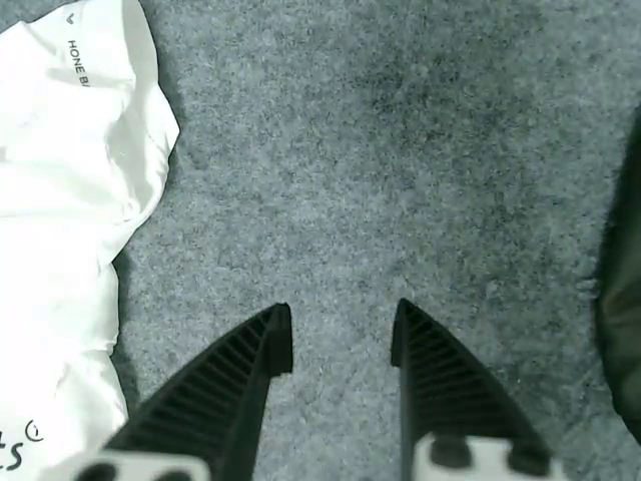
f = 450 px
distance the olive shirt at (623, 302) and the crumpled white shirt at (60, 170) approximately 26.5 cm
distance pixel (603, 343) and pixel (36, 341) approximately 27.4 cm
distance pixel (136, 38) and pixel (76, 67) approximately 2.9 cm
